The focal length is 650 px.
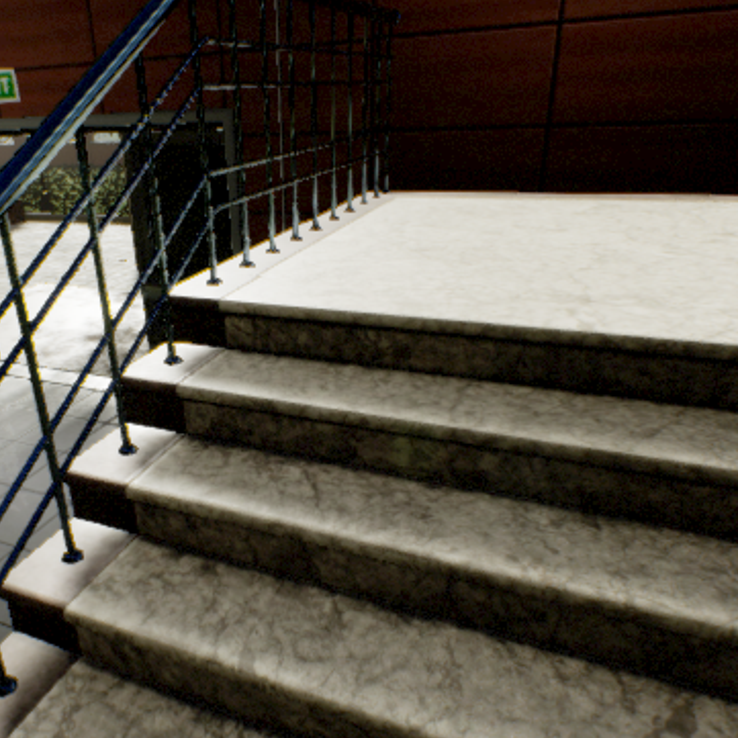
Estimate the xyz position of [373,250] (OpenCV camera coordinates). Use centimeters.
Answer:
(-1, -47, 267)

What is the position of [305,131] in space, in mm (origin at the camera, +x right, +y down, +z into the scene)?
(-435, -1511, 4214)

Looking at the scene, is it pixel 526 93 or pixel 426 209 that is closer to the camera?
pixel 426 209

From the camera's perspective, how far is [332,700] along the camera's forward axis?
1.30 m

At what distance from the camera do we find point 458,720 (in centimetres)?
128

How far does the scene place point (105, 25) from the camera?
431 centimetres

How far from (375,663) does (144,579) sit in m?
0.62

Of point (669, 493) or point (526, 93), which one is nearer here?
point (669, 493)

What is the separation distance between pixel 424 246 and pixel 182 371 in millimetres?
1213

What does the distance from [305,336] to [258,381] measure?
0.23 m

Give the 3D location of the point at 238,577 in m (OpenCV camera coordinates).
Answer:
(-0.34, 0.53, 1.61)

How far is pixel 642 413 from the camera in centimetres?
174

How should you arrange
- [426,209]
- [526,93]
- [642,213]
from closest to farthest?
[642,213]
[426,209]
[526,93]

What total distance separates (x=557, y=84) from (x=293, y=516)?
10.2 ft

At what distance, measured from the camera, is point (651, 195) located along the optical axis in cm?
383

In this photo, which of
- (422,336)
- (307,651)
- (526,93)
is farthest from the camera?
(526,93)

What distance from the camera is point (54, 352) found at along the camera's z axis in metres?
6.34

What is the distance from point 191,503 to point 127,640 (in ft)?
1.16

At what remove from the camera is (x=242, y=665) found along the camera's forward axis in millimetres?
1357

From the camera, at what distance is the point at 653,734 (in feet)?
4.24

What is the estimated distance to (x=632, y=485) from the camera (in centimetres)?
160

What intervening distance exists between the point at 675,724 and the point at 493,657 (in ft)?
1.09

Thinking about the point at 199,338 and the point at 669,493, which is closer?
the point at 669,493
